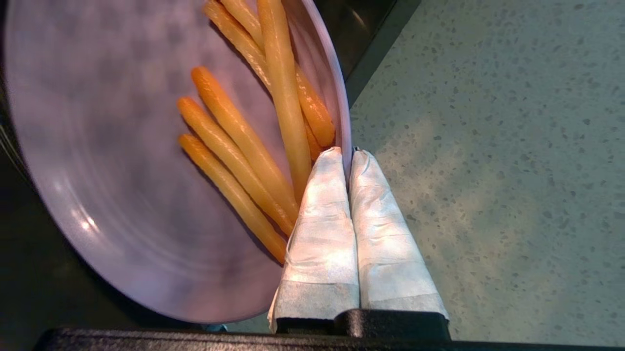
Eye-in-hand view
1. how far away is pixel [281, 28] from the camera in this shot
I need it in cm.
13.0cm.
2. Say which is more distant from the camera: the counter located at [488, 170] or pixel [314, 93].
The counter located at [488, 170].
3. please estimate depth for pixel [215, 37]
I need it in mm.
158mm.
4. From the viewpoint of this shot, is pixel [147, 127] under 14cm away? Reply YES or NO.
NO.
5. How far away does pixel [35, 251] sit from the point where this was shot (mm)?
234mm.
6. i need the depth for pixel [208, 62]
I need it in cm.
16.3cm.
